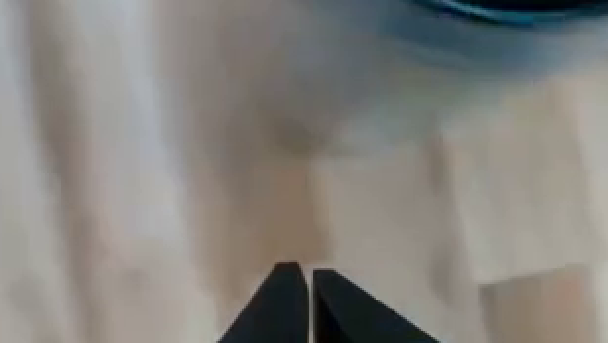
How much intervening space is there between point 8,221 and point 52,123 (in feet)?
0.12

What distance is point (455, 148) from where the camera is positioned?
21.6 centimetres

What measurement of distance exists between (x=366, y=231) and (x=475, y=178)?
0.04m

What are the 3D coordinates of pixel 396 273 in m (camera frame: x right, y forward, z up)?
(0.030, 0.213, -0.034)

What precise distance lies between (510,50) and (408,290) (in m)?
0.09

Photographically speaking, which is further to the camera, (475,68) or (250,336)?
(475,68)

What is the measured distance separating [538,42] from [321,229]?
0.313 ft

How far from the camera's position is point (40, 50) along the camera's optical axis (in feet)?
0.69

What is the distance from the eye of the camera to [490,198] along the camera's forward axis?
216mm

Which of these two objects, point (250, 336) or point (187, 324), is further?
point (187, 324)

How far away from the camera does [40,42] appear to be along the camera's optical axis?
209 millimetres

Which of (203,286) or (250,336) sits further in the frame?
(203,286)

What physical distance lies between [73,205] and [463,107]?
5.25 inches

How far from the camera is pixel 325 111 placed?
214mm

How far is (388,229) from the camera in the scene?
21.3 centimetres

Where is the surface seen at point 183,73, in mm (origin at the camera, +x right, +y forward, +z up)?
(-40, 211, 32)

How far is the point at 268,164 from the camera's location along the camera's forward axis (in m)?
0.21

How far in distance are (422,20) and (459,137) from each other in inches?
1.60

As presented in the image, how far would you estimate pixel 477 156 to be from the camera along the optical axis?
0.709 feet

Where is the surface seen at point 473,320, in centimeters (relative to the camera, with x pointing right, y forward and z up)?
(5.5, 21.4, -4.9)

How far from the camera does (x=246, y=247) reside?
21.0 cm
